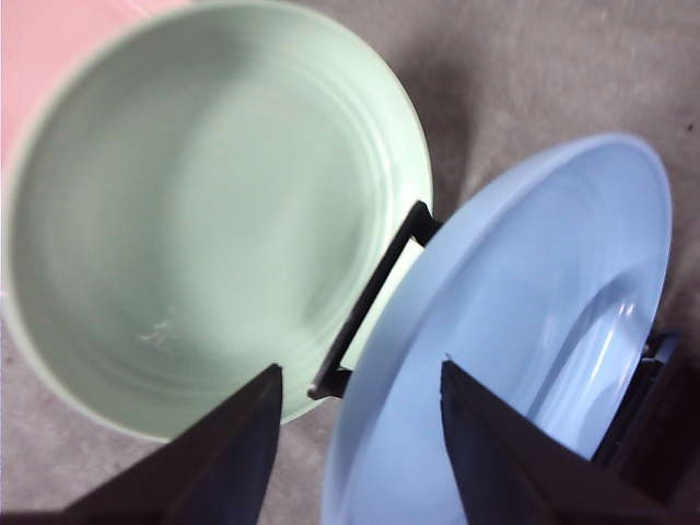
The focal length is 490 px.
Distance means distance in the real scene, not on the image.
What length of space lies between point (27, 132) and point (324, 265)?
15.1 centimetres

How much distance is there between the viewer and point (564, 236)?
0.620 feet

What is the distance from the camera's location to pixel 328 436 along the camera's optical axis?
29.1 centimetres

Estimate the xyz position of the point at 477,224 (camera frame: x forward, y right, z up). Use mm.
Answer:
(117, 28, 9)

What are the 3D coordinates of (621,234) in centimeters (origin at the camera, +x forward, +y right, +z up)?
(20.8, 11.0, 1.1)

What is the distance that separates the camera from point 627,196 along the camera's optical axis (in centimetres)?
18.9

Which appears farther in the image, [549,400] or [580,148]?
[549,400]

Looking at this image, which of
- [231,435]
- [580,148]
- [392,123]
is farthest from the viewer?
[392,123]

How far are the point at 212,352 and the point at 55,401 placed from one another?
16.2cm

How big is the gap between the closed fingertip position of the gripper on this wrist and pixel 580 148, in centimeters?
9.0

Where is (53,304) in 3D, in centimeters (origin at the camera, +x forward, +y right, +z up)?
(18.5, -11.4, -1.6)

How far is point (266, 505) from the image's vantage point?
0.952ft

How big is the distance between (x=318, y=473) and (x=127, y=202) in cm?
18.6

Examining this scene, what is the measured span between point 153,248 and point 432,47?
21.8 cm

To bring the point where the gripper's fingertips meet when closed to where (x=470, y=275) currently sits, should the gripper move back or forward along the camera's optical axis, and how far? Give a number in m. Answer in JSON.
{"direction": "forward", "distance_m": 0.033}

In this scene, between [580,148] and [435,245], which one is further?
[580,148]

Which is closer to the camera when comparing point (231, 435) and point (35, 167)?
point (231, 435)

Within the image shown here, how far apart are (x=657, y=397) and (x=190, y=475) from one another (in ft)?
0.812

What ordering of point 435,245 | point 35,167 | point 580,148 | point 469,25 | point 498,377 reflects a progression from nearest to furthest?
1. point 435,245
2. point 580,148
3. point 35,167
4. point 498,377
5. point 469,25

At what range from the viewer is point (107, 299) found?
20.4 centimetres

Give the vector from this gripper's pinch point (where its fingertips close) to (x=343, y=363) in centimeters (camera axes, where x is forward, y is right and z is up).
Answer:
(13.9, -0.9, -2.5)

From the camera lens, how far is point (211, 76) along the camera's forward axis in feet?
0.667

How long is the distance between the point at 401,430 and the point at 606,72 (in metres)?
0.254

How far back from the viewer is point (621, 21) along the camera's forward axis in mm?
300

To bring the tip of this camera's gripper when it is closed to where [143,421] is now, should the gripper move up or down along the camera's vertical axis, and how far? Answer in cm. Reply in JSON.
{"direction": "down", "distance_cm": 4.0}

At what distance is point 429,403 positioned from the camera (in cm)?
16.9

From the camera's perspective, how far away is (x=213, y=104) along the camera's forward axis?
21.0cm
